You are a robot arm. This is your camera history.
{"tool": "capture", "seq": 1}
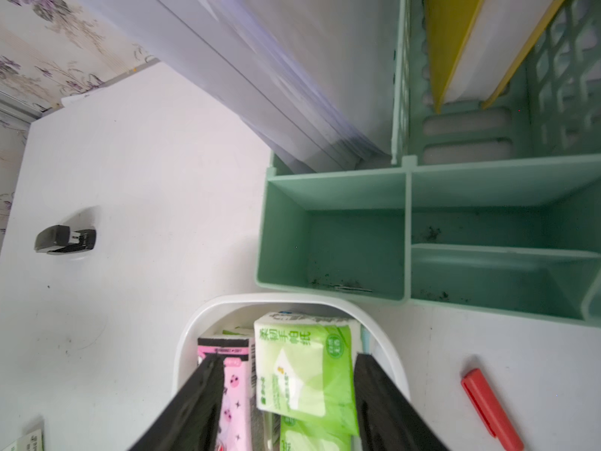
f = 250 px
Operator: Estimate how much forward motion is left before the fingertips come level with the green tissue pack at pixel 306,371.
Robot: 37mm.
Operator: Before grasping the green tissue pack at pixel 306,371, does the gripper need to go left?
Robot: No.
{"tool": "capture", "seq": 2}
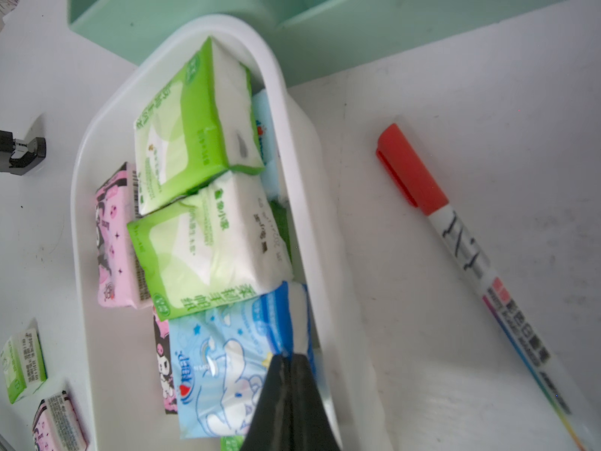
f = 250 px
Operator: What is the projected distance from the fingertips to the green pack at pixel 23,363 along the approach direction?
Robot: 157mm.
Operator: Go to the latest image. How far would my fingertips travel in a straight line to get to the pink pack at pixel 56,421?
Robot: 348mm.
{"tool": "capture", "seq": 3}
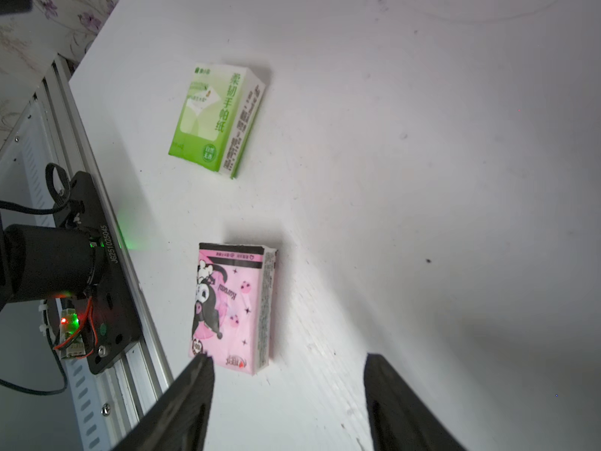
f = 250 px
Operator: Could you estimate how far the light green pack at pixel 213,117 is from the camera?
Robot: 180mm.
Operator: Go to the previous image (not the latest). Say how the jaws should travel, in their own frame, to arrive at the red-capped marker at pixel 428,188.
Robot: 63mm right; 52mm up; 43mm forward.
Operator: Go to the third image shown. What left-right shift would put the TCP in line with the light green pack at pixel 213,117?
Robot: 50mm left.
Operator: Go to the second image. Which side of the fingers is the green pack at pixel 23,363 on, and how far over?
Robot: 344mm left.
